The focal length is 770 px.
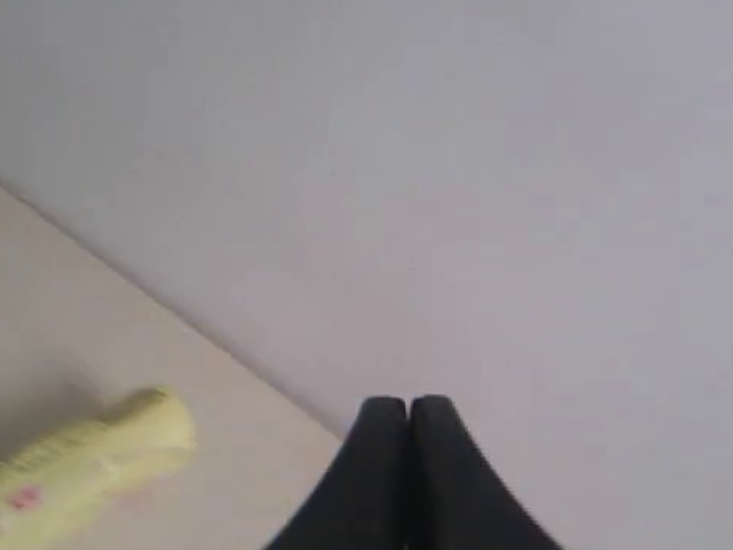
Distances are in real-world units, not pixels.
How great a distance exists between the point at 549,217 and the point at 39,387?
386 mm

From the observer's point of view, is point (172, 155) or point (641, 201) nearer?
point (641, 201)

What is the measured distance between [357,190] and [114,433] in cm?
22.9

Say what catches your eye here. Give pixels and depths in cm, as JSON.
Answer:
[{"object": "yellow bottle", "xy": [52, 491], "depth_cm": 45.1}]

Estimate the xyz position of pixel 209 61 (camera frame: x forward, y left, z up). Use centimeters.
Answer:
(57.2, 11.6, 15.9)

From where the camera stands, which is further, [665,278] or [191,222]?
[191,222]

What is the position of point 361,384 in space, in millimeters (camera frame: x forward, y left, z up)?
(626, 4, -88)

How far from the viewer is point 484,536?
7.9cm

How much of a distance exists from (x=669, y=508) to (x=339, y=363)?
10.50 inches

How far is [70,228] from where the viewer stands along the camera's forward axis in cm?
71.5

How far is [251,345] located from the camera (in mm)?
666

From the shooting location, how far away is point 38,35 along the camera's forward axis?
2.105 feet

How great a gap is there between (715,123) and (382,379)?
0.31m

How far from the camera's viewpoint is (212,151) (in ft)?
1.98

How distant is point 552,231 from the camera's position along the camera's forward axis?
497mm

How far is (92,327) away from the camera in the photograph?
64.6 centimetres

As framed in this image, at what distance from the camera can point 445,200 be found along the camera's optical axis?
20.68 inches

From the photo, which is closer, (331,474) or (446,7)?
(331,474)
